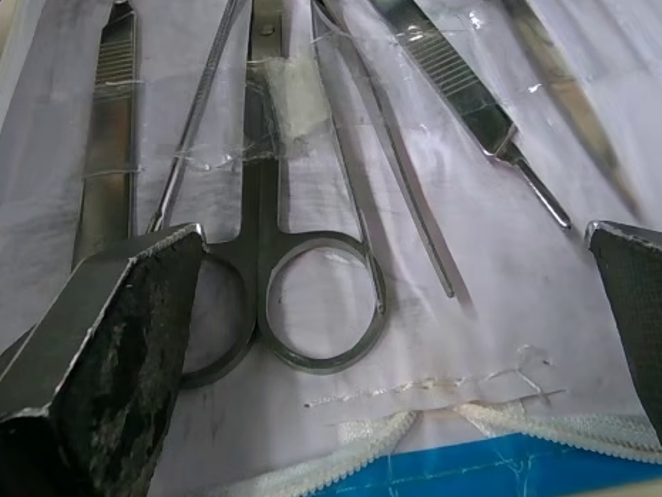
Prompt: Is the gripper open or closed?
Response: The gripper is open.

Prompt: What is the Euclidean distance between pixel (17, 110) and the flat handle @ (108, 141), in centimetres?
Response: Around 2.6 cm.

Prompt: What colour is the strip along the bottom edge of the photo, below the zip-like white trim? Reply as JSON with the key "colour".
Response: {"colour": "blue"}

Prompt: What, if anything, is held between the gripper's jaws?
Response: Nothing is gripped

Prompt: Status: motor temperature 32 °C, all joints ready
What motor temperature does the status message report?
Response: 32 °C

